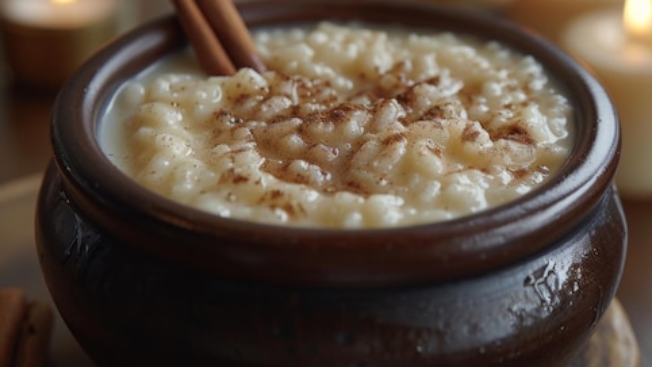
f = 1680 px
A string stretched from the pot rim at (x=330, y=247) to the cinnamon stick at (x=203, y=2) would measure 10.9 centimetres.
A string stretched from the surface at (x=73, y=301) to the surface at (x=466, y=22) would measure 13.0 centimetres.
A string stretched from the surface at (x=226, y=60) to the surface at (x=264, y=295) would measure 8.7 centimetres.
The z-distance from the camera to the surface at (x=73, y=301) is 36.3 centimetres.
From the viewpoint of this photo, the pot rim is 33.9 centimetres away.
